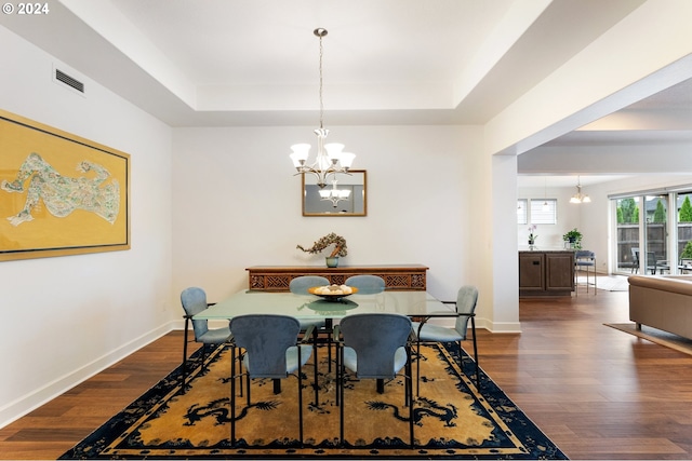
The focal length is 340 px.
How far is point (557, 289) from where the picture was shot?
6730 millimetres

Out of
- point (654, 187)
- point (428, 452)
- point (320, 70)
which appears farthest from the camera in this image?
point (654, 187)

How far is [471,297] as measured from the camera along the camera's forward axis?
2.88m

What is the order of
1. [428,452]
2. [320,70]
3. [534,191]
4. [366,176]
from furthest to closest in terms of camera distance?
1. [534,191]
2. [366,176]
3. [320,70]
4. [428,452]

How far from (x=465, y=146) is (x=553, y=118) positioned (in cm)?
158

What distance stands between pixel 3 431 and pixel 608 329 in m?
6.14

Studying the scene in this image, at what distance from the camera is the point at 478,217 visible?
4.62 metres

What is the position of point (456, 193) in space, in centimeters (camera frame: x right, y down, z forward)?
(149, -49, 462)

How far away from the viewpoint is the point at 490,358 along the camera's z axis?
3506 mm

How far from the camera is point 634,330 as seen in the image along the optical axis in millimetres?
4434

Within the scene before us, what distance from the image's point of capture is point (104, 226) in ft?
10.9

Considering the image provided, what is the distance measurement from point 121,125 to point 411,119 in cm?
328

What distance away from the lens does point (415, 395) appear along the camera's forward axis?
2.70m

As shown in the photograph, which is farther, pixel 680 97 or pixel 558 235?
pixel 558 235

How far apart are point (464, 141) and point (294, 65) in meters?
2.43

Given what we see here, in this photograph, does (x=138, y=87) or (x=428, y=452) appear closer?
(x=428, y=452)

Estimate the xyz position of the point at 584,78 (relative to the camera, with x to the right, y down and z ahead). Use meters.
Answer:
(1.84, -1.18, 2.65)

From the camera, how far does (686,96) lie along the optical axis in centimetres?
411

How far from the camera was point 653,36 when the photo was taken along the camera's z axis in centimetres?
203

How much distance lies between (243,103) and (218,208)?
143 cm

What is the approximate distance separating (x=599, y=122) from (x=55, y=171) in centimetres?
610

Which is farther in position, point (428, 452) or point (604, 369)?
point (604, 369)

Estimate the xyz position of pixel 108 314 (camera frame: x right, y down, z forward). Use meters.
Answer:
(-2.35, 0.84, 3.41)
